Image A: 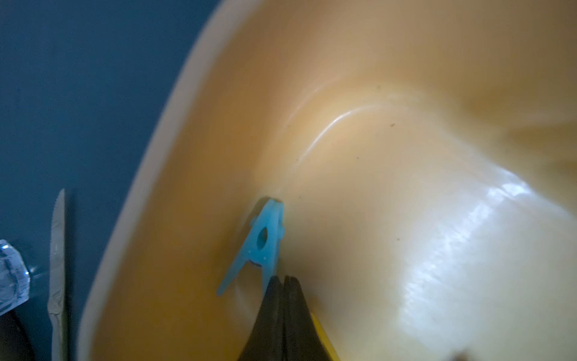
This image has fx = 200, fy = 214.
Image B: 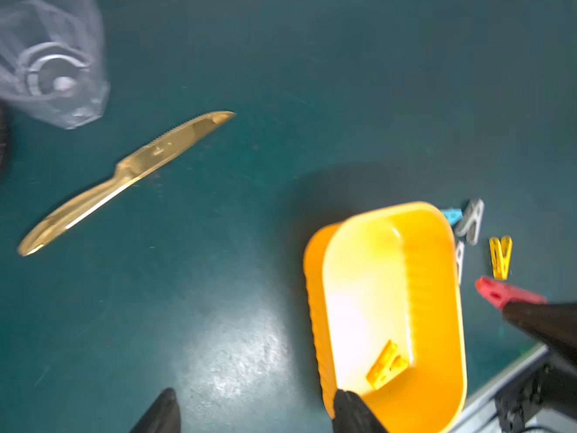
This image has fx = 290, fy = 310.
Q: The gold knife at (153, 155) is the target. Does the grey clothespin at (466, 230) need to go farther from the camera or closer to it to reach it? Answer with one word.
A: closer
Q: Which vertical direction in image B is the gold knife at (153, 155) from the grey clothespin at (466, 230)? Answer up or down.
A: up
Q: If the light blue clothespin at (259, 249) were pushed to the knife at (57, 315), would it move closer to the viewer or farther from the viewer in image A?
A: farther
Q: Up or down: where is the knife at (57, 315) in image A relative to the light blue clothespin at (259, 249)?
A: down
